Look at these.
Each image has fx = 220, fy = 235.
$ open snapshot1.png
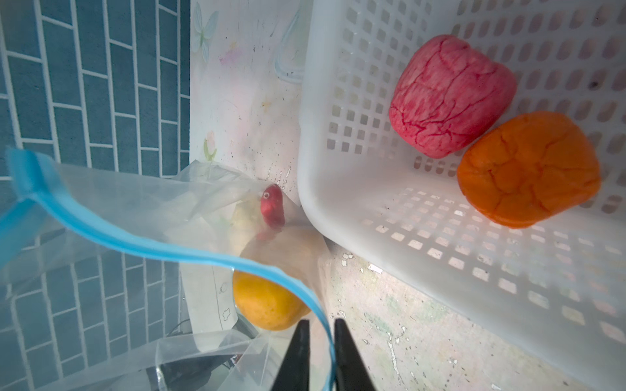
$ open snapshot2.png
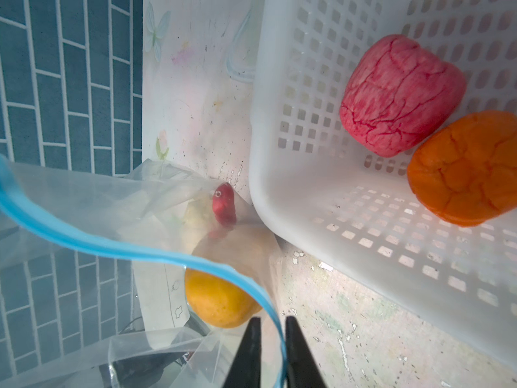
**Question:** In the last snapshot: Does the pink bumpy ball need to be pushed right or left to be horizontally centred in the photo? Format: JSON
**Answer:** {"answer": "left"}

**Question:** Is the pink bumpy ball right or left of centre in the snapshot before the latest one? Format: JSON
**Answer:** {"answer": "right"}

